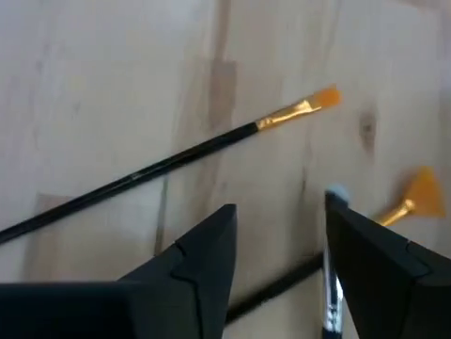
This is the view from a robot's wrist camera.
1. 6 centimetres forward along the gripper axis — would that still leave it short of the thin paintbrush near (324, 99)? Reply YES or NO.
NO
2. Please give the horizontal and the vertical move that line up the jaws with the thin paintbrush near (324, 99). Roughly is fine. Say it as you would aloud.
right by two centimetres; up by four centimetres
